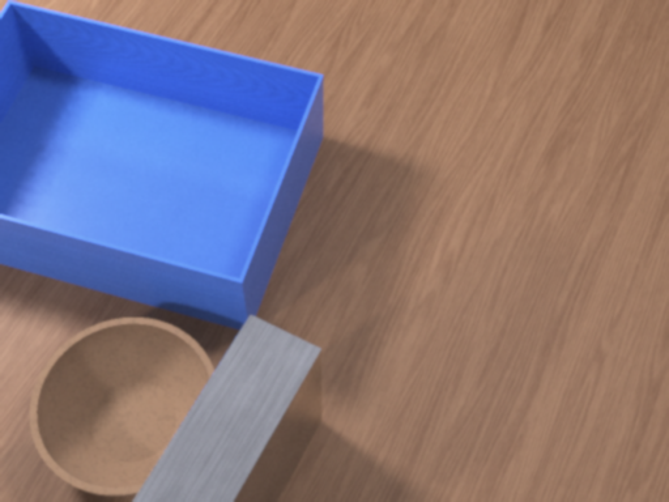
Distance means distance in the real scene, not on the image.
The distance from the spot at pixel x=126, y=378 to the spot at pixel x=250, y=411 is 16.6 centimeters.
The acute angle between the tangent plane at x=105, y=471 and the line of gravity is 51 deg.
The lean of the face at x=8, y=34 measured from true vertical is 0 deg.
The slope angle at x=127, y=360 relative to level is 40 deg.
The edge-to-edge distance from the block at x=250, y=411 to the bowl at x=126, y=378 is 0.4 centimeters.
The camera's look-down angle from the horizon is 60 deg.
